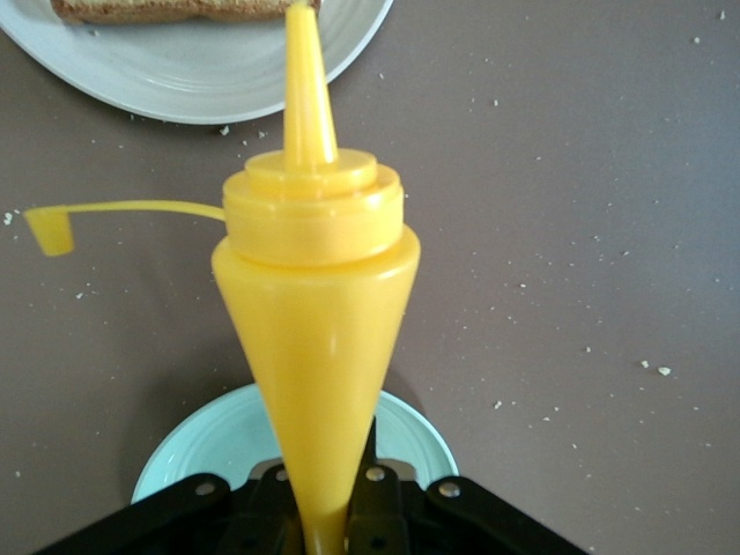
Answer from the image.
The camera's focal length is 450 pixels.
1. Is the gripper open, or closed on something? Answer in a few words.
Closed on something
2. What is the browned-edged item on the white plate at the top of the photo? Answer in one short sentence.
It is a piece of bread.
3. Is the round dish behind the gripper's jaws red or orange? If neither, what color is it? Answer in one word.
Turquoise
4. Of pixel column 239, row 190 and pixel column 579, row 298, is the latter farther from the camera? (yes/no)
yes
5. Which one is more in the foreground, pixel column 651, row 222 or the yellow plastic squeeze bottle near column 315, row 324?
The yellow plastic squeeze bottle near column 315, row 324, it seems.
6. camera to pixel column 14, row 169 distance pls
[centimetres]
Close to 22.5 centimeters.
